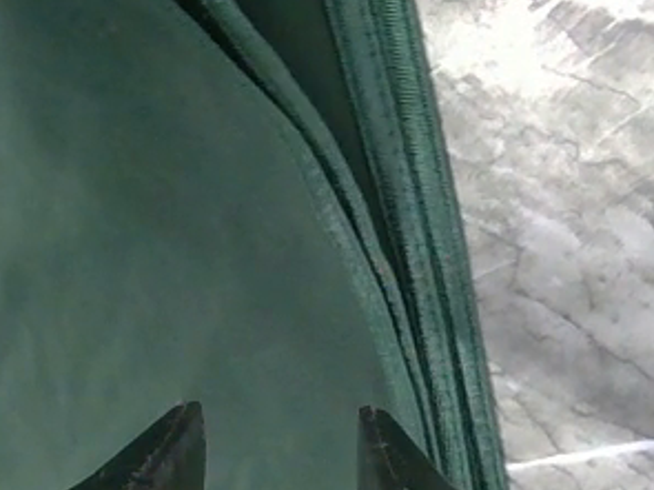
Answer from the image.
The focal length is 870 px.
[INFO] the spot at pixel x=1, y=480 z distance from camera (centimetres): 28.7
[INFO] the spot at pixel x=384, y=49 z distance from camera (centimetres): 15.8
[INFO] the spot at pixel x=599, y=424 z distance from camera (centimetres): 16.7
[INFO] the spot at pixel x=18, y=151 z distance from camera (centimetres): 20.6
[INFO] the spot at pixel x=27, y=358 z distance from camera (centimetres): 24.8
